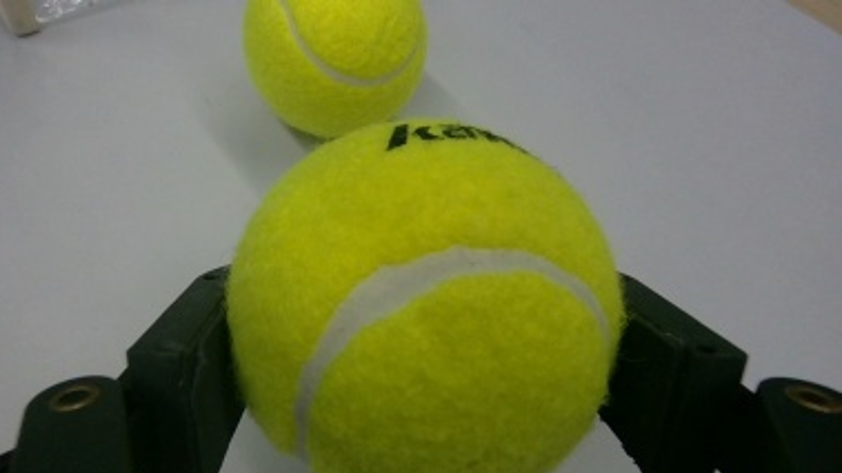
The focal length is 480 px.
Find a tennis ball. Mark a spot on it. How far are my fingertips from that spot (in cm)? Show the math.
Where the fingertips would meet: at (408, 294), depth ≈ 11.2 cm
Tennis ball: at (425, 303), depth ≈ 5.8 cm
Ahead = object depth - fingertip depth = 5.8 - 11.2 = -5.4 cm
Right of the fingertips ≈ -0.2 cm
Down from the fingertips ≈ -0.2 cm
Straight-line distance = sqrt(ahead^2 + right^2 + down^2) = sqrt((-5.4)^2 + (-0.2)^2 + (-0.2)^2) = 5.4 cm
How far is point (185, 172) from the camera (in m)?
0.187
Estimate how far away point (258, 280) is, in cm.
6.8
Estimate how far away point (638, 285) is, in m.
0.089
